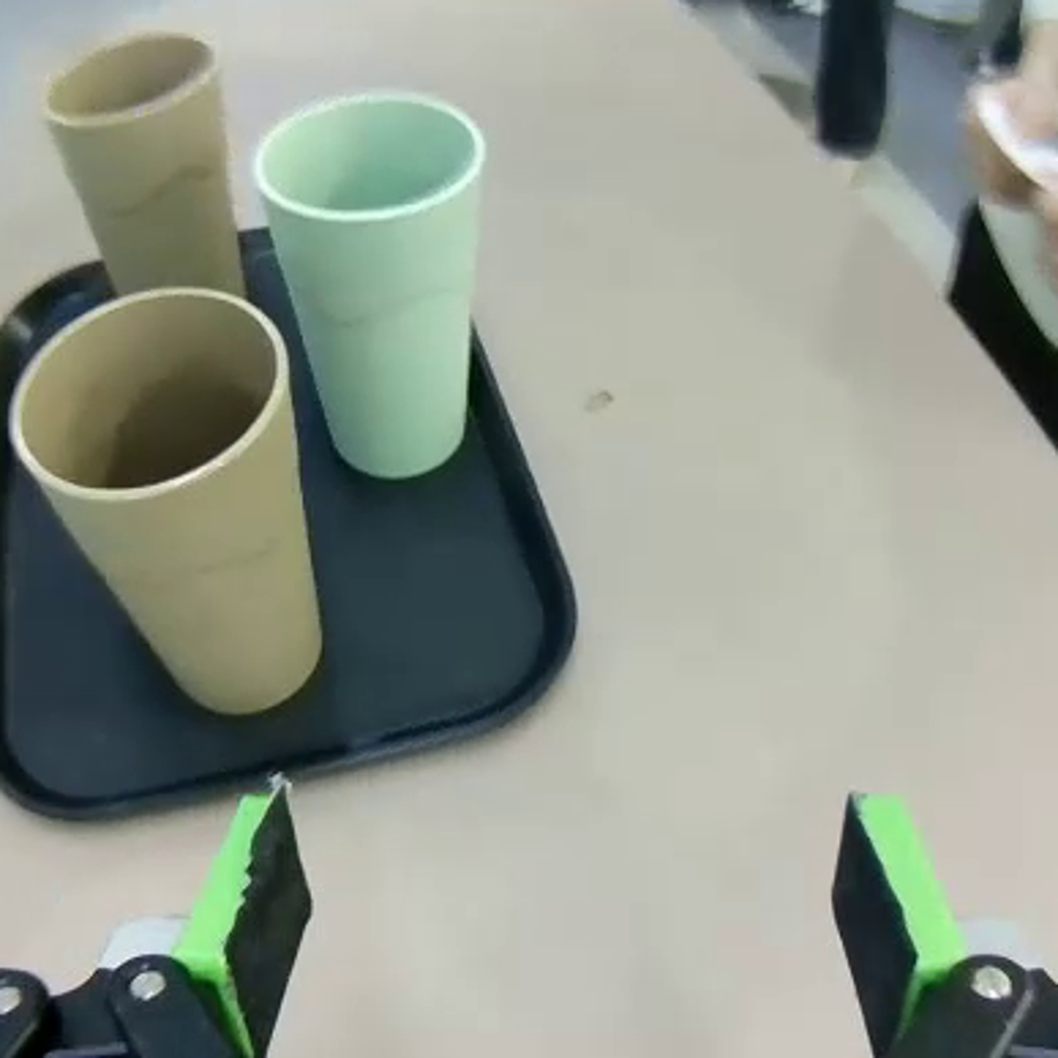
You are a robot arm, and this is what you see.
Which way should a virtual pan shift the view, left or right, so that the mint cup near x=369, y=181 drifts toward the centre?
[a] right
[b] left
b
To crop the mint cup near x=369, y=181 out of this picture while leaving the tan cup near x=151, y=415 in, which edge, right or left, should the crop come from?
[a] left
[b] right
b
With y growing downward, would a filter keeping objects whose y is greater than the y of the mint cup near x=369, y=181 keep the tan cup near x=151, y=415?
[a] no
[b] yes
b
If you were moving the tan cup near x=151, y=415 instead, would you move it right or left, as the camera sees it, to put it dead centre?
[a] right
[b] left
a
